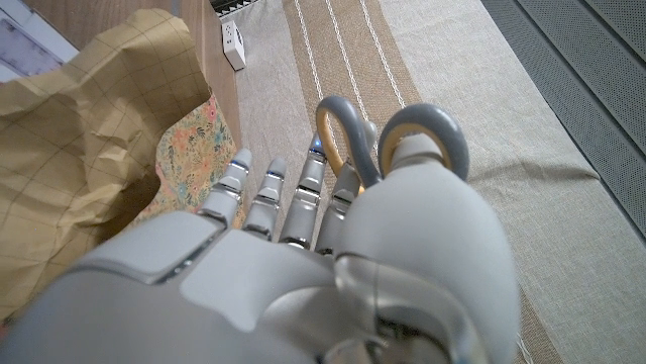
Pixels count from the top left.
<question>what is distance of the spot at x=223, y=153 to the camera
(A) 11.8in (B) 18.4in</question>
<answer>A</answer>
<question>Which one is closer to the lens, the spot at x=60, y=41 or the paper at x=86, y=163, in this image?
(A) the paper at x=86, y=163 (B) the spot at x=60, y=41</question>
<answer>A</answer>
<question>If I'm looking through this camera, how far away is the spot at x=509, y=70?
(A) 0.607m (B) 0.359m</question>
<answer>A</answer>
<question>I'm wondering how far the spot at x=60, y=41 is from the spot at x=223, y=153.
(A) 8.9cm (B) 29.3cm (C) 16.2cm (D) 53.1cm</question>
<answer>C</answer>
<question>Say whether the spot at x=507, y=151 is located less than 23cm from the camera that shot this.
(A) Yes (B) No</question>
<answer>B</answer>
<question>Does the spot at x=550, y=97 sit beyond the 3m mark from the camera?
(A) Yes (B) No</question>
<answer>B</answer>
